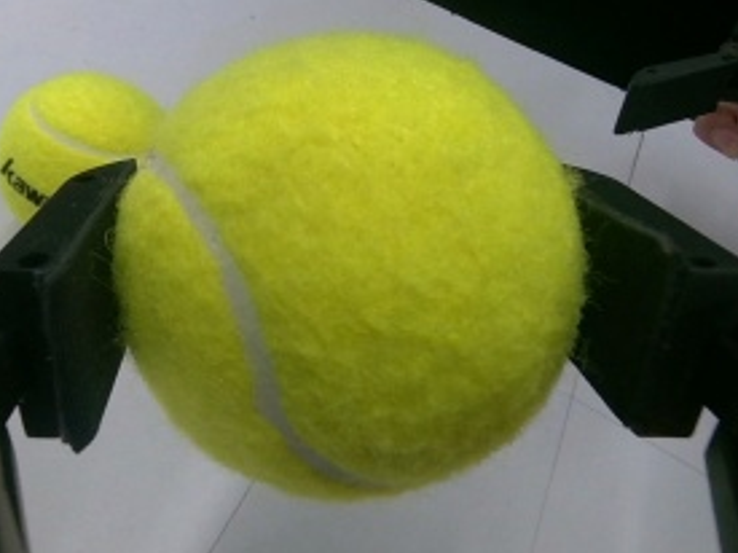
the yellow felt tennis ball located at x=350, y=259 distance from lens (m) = 0.072
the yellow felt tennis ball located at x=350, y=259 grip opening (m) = 0.068
